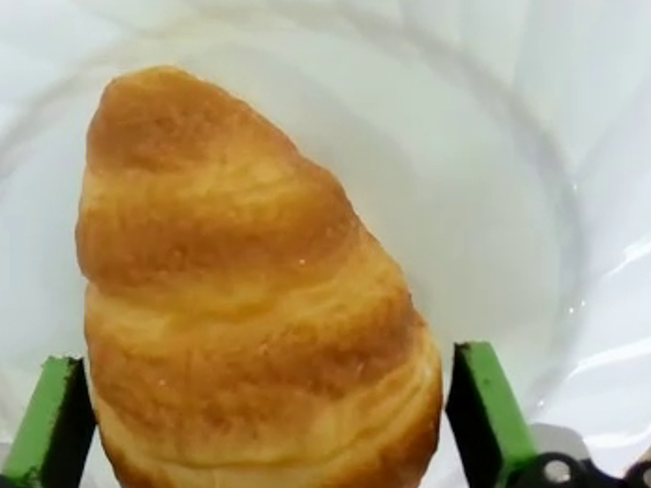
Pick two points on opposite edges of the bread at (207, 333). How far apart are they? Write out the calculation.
Physical size ≈ 6.2 cm
Endpoints: (87, 344), (421, 315)
Size in the image = sqrt((421 - 87)^2 + (344 - 315)^2) = 335 px
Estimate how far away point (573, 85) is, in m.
0.121
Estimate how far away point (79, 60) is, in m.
0.121
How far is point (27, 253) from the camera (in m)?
0.140
